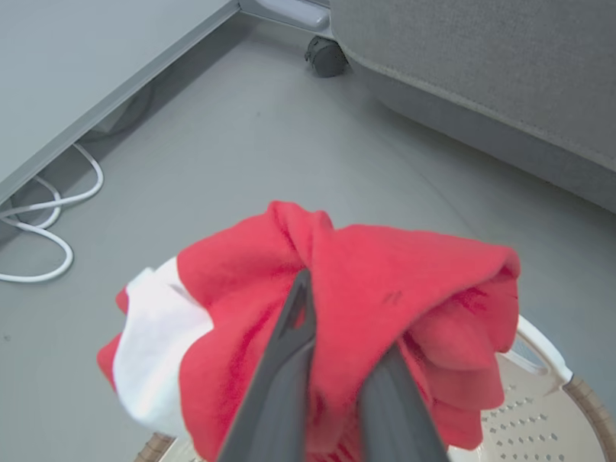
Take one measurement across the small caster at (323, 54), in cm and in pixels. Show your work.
Physical span ≈ 6.4 cm
Edge pixels: (312, 39), (338, 75)
Span in the image = sqrt((338 - 312)^2 + (75 - 39)^2) = 44 px
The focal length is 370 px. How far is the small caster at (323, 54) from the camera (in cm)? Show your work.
Depth = focal length * physical span / span in the image = 370 * 6.4 / 44 = 53.8 cm
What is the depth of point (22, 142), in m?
0.41
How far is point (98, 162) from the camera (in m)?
0.53
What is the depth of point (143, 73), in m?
0.50
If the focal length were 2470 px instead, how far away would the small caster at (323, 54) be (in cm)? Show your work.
Depth = focal length * physical span / span in the image = 2470 * 6.4 / 44 = 359.3 cm
